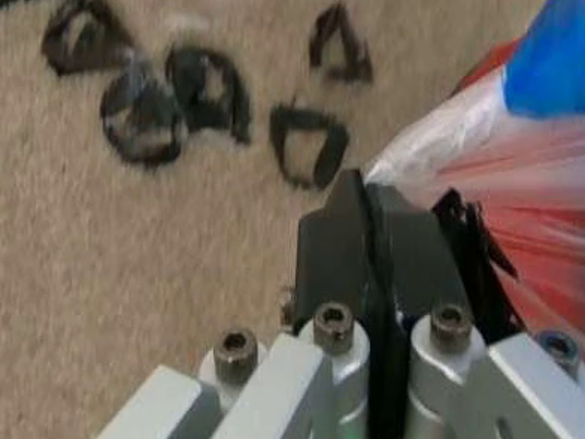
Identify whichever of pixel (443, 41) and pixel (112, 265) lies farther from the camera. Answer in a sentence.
Pixel (443, 41) lies farther out.
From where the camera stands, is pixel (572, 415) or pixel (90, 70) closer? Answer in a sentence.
The nearer one is pixel (572, 415).
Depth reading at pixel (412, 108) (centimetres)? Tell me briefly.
Roughly 42.6 cm from the viewpoint.
